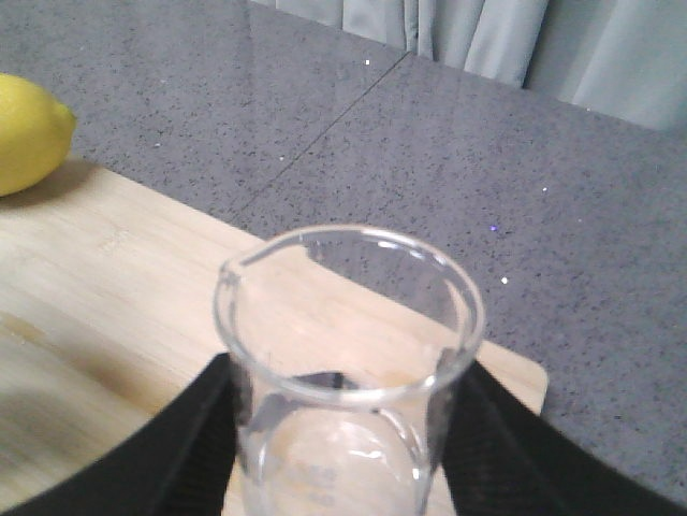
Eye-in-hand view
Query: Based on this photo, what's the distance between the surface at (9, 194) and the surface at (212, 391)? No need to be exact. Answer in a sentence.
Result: The segment joining the surface at (9, 194) and the surface at (212, 391) has a length of 279 millimeters.
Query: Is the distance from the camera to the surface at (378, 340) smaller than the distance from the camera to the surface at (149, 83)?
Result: yes
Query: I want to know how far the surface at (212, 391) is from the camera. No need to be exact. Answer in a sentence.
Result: The camera is separated from the surface at (212, 391) by 94 millimeters.
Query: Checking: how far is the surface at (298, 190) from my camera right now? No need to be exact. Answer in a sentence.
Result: Along the camera's viewing axis, the surface at (298, 190) is 373 millimeters out.
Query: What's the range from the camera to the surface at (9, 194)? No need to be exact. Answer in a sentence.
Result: From the viewpoint of this photo, the surface at (9, 194) is 307 millimeters away.
